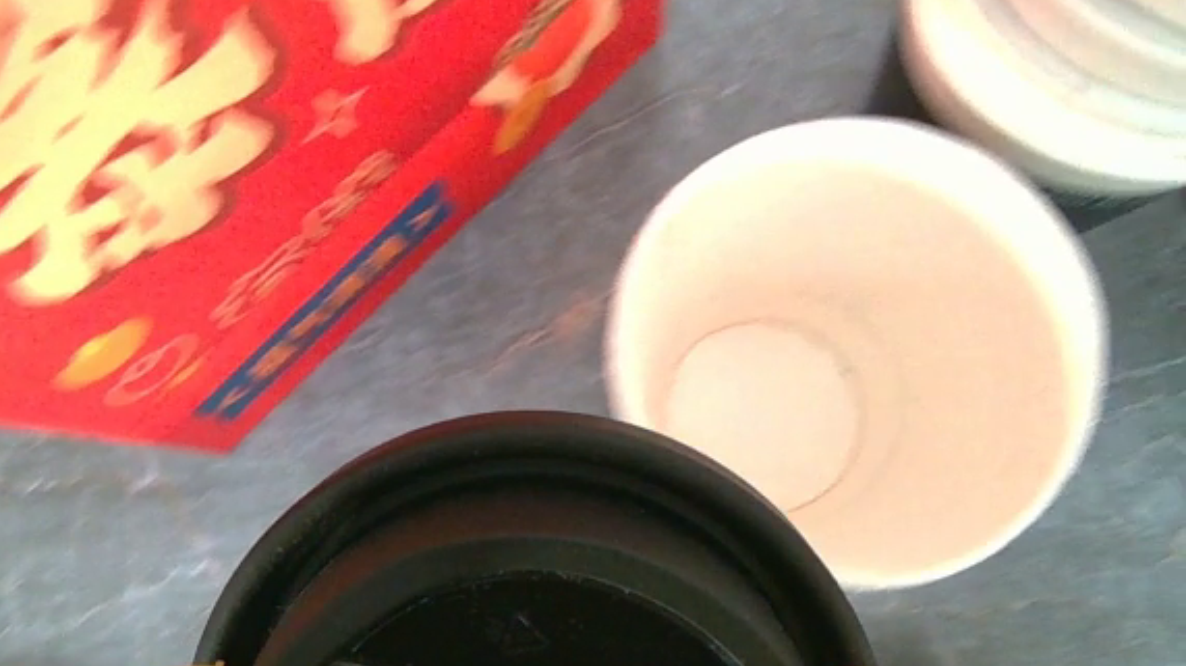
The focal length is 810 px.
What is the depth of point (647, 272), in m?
0.158
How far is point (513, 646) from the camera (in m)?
0.084
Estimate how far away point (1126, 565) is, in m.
0.238
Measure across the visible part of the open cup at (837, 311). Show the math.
Physical size: about 8.7 cm
Opposite edges: (675, 188), (1063, 483)
Size in the image = sqrt((1063 - 675)^2 + (483 - 188)^2) = 487 px
